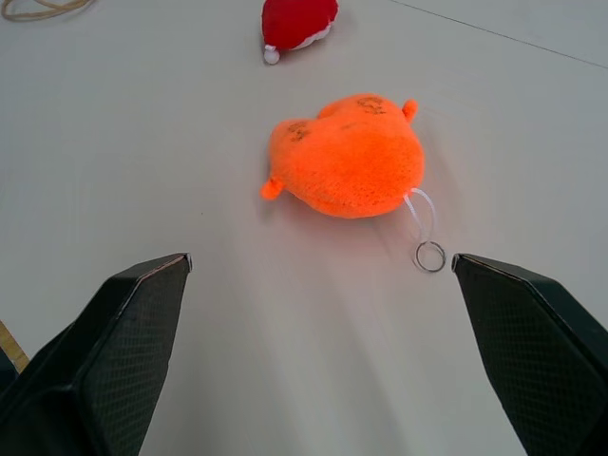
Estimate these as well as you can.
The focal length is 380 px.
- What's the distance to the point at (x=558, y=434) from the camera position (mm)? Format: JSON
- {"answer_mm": 64}
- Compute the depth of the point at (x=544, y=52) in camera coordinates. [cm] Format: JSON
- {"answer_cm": 33.3}
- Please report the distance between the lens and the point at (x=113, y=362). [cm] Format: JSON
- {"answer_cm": 6.2}
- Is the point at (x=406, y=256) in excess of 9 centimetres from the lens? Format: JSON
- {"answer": true}
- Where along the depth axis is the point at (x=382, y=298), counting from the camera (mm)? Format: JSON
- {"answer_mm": 218}
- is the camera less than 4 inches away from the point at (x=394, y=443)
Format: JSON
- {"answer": false}
